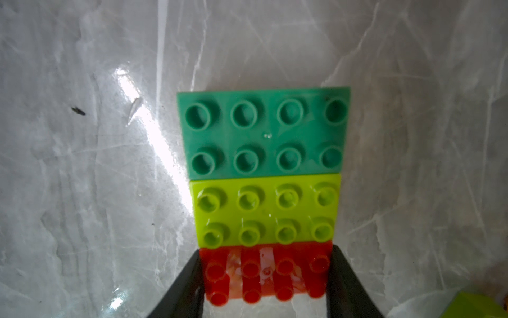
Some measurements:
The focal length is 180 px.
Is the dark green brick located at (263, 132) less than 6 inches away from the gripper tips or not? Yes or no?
Yes.
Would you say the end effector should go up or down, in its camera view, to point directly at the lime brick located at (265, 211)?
up
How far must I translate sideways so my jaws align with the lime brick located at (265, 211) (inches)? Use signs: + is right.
+0.2
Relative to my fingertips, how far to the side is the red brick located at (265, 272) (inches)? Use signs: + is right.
+0.2
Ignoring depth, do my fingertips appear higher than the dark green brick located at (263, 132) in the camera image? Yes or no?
No.
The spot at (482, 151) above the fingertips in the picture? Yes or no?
Yes.
